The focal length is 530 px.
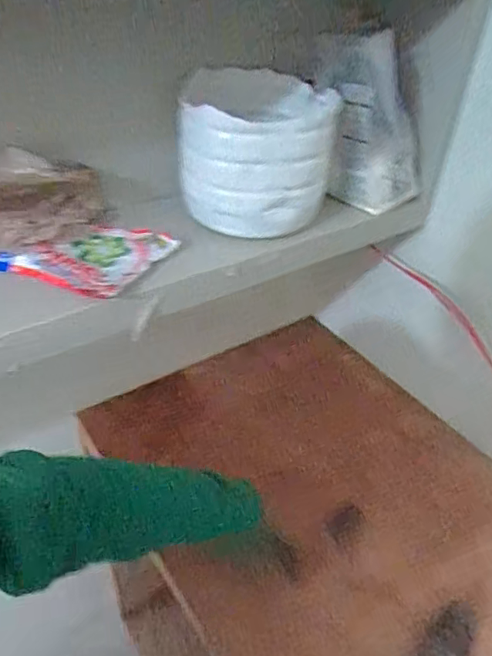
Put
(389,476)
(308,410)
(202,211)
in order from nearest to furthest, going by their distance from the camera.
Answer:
(202,211) → (389,476) → (308,410)

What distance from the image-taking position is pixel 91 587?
124.3cm

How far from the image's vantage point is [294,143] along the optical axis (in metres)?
0.53

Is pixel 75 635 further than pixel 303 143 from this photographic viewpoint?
Yes

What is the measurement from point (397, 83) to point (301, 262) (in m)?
0.23

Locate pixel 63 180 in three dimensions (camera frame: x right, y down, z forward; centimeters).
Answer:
(-17.7, -14.3, 51.2)

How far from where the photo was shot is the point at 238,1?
1.566 feet

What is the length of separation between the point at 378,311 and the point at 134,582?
86.0 cm

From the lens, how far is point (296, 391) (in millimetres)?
855

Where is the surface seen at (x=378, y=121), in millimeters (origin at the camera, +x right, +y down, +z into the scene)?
(154, -240, 615)

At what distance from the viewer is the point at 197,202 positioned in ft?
1.89

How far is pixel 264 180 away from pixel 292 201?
42 millimetres

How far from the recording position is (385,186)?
2.141 feet

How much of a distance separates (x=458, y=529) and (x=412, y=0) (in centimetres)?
63.8

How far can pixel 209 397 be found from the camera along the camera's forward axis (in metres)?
0.81

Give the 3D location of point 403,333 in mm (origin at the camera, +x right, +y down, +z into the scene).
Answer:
(291, 11, 971)

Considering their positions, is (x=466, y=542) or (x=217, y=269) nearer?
(x=217, y=269)

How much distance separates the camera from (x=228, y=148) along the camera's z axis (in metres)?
0.53

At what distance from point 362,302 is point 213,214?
17.47 inches

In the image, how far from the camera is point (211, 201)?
56.3 cm

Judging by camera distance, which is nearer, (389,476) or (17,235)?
(17,235)

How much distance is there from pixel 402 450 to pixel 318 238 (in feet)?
1.15

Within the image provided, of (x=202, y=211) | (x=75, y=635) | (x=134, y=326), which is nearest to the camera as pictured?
(x=134, y=326)
